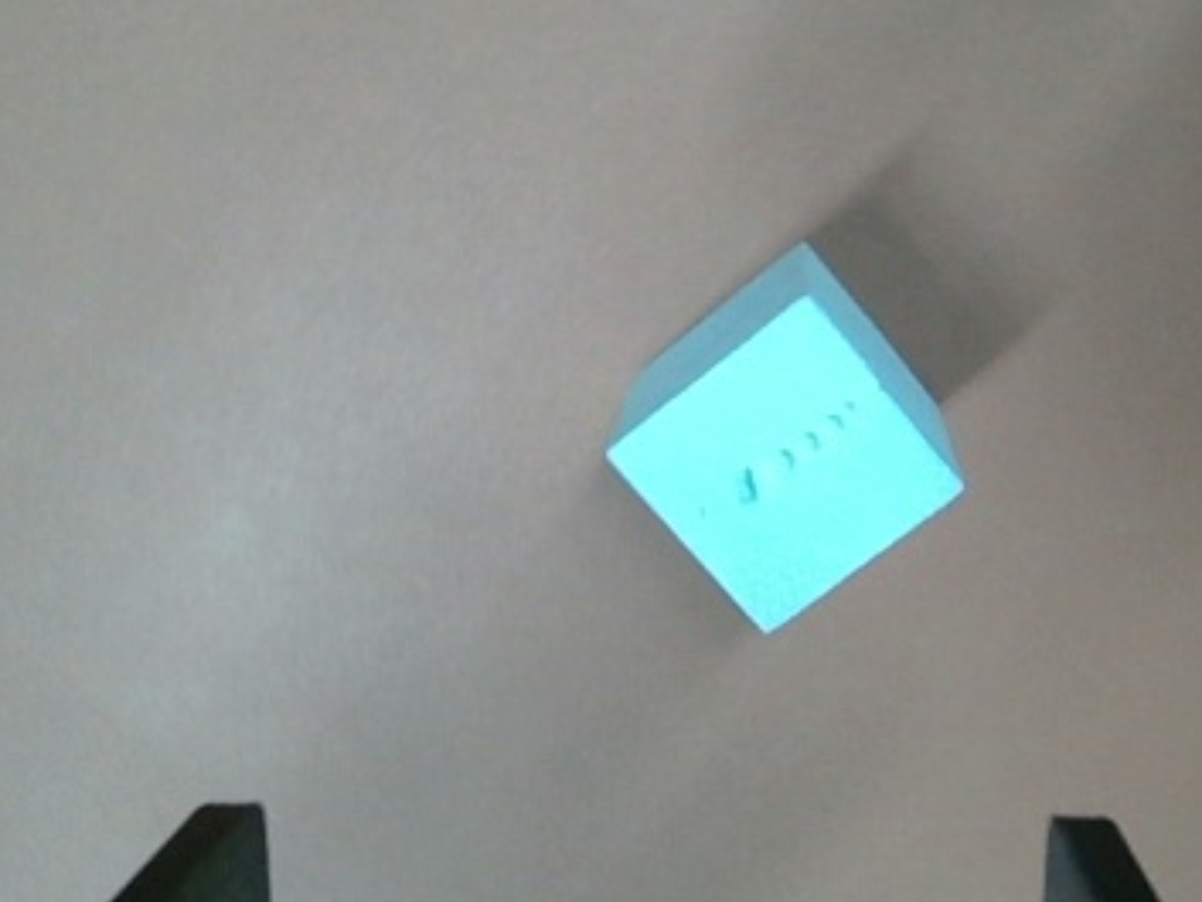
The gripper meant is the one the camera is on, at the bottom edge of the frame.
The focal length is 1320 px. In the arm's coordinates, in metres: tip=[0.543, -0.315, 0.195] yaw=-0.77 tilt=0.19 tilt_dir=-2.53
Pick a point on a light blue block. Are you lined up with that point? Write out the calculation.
Light blue block: pixel (784, 440)
Going straight down, the gripper lands at: (719, 489)
Gap right in the picture ≈ 0.015 m
Gap up in the picture ≈ 0.012 m
Picture right, in the arm's axes = (cos(yaw), sin(yaw)) = (cos(-0.77), sin(-0.77)) = (0.718, -0.696)
Picture up, in the arm's axes = (-sin(yaw), cos(yaw)) = (0.696, 0.718)
Move = gap right · picture right + gap up · picture up = 0.015 · (0.718, -0.696) + 0.012 · (0.696, 0.718) = (0.019, -0.002) m
New position = tip + move = (0.543, -0.315) + (0.019, -0.002) = (0.562, -0.317) m
Length of the move = √(0.019² + (-0.002)²) = 0.019 m
Lined up (within 0.02 m)? 0.019 < 0.02, so yes
